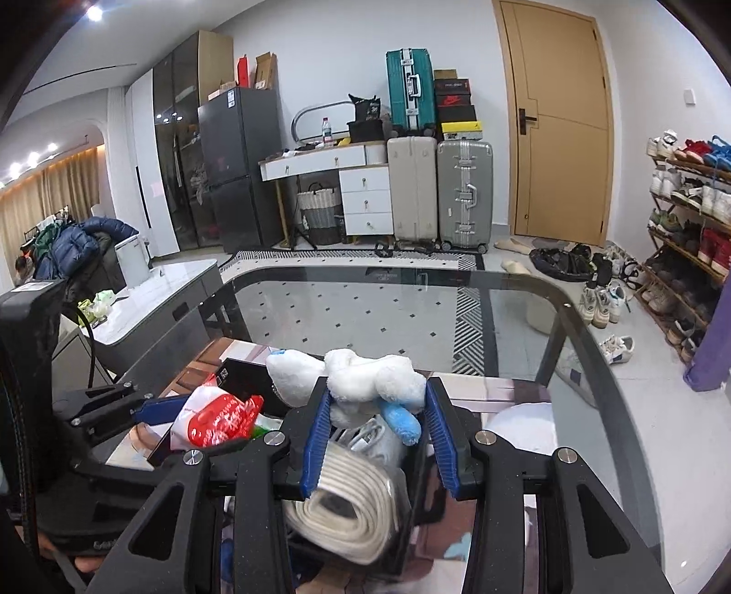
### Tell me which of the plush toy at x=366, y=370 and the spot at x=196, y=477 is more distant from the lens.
the plush toy at x=366, y=370

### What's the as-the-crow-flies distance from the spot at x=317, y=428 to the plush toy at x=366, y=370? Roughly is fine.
roughly 33 mm

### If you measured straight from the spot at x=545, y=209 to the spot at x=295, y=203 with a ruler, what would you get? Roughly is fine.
roughly 2109 mm

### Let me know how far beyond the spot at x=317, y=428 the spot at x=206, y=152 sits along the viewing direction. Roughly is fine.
roughly 1632 mm

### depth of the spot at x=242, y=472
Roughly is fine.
roughly 62 mm

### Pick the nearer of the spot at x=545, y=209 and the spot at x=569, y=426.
the spot at x=569, y=426

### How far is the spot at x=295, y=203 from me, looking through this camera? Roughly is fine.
roughly 2169 mm

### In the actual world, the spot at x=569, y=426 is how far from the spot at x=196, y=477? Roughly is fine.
roughly 295 mm

